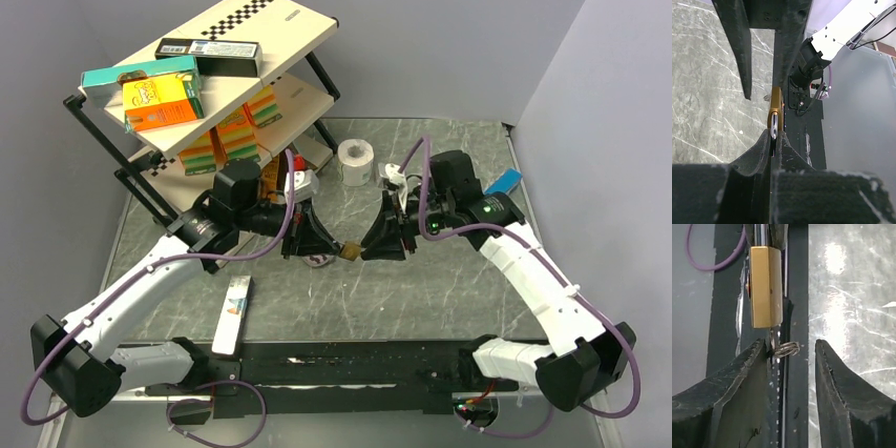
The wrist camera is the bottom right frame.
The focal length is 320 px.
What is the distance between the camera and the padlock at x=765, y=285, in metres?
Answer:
0.122 metres.
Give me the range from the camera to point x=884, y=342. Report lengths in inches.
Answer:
15.6 inches.
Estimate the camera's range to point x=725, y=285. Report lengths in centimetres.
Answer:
50.9 centimetres.
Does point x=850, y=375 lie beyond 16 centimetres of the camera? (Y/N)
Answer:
N.
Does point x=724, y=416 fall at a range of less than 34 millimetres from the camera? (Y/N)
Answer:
N.
